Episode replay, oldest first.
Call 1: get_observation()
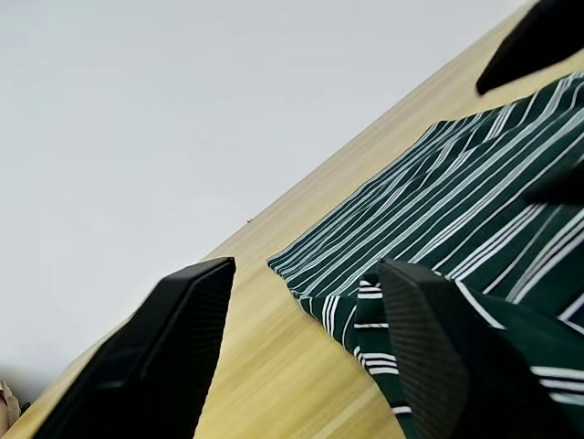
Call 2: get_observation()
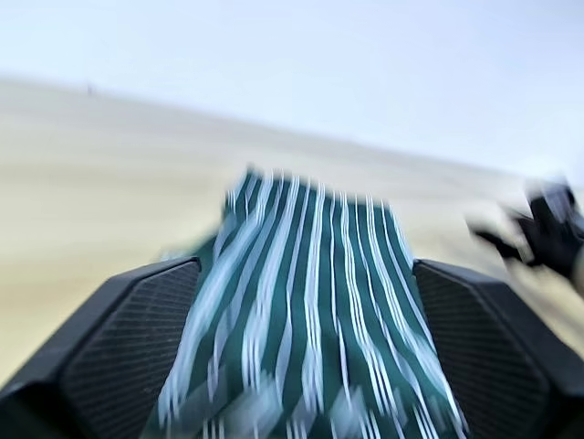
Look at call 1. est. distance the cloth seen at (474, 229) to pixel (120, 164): 69.5 centimetres.
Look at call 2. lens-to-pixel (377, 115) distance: 74.1 centimetres.
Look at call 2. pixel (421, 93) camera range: 73.9 centimetres.
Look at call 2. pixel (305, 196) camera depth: 38.4 centimetres.
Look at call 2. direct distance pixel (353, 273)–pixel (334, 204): 13.7 centimetres.
